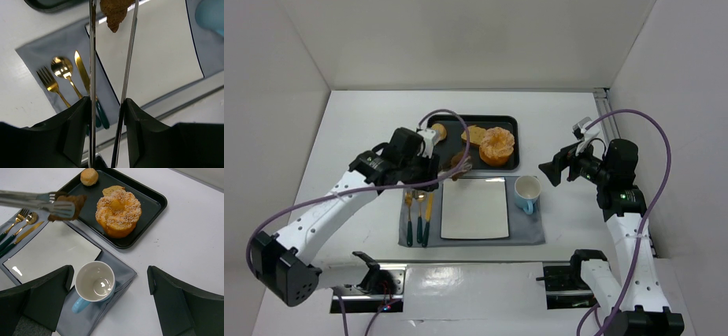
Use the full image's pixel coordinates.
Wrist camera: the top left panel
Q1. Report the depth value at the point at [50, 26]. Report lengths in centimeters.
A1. 26.4

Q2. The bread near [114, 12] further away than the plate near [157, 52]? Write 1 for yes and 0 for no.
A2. 0

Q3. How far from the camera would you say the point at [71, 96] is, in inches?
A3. 12.0

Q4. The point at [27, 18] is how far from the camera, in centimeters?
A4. 25.4

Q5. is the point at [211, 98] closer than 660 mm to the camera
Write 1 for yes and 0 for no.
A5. 1

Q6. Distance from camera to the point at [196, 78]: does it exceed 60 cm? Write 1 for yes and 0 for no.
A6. 0

